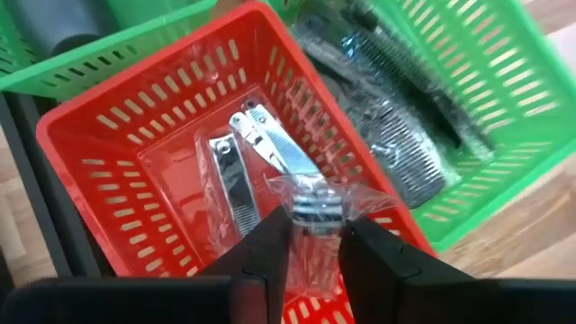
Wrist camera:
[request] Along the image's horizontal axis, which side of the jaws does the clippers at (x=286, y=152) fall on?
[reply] left
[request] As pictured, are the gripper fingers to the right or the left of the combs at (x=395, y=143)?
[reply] left
